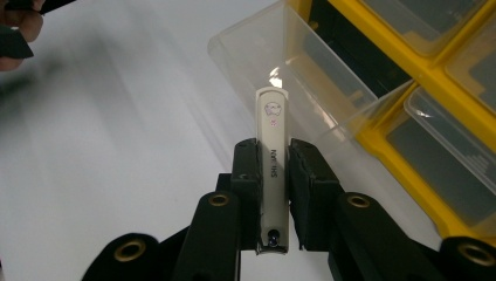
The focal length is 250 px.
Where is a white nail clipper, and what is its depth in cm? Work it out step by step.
Position in the image: (270, 95)
Endpoints: (271, 87), (273, 251)
Size in pixels = sqrt((273 - 271)^2 + (251 - 87)^2) = 164 px
Actual size ≈ 5.9 cm
Distance from the camera = focal length * actual size / size in pixels = 250 * 5.9 / 164 = 9.0 cm
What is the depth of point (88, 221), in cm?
25.8
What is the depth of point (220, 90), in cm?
30.4
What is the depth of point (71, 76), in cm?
32.8
